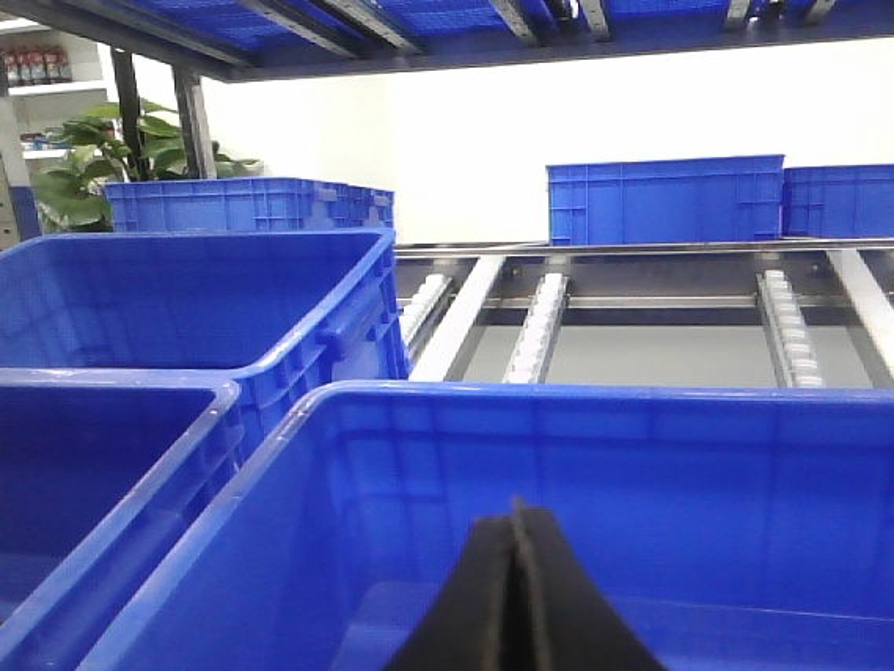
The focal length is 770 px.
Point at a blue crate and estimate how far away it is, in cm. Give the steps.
Position in the image: (717, 197)
Endpoints: (551, 204), (782, 197)
Size in pixels = sqrt((782 - 551)**2 + (204 - 197)**2) = 231 px
Actual size ~ 42.2 cm
Depth = focal length * actual size / size in pixels = 770 * 42.2 / 231 = 140.7 cm
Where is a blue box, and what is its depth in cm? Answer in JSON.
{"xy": [110, 467], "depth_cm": 55.7}
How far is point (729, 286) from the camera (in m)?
1.10
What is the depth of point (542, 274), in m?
1.14
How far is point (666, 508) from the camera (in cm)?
48.1
